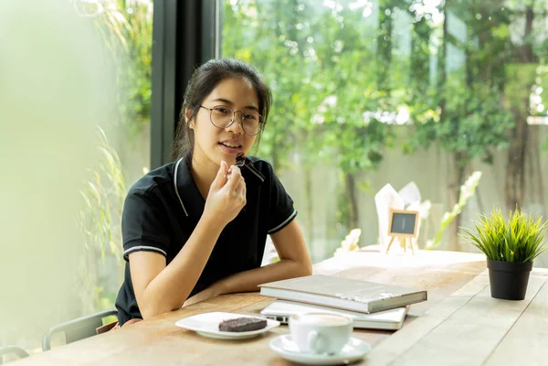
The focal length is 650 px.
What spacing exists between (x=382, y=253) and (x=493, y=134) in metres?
0.81

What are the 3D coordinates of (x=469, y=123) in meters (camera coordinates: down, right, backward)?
(-0.26, 0.87, -2.89)

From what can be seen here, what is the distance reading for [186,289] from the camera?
60.0 inches

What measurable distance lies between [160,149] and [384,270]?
1.38m

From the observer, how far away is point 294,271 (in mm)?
1887

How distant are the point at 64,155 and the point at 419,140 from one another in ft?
5.08

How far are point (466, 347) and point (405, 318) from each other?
23 cm

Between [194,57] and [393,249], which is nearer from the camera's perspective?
[393,249]

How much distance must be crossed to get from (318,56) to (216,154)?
146 centimetres

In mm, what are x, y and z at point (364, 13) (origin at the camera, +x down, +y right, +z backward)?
(-786, 421, -3031)

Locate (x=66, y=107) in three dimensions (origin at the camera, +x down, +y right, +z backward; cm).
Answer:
(-29, -79, -247)

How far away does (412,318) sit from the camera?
1335 millimetres

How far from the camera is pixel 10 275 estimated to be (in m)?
2.25

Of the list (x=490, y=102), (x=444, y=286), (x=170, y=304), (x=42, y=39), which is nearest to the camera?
(x=170, y=304)

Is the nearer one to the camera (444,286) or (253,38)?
(444,286)

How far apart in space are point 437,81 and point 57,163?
1.66 metres

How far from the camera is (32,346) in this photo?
92.2 inches

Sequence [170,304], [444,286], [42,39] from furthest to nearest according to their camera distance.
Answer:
[42,39] > [444,286] > [170,304]

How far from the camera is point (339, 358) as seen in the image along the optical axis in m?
0.97

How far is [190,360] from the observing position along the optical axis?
102 cm

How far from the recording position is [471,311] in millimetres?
1414

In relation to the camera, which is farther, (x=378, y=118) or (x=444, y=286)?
(x=378, y=118)

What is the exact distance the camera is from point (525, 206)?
9.32 ft
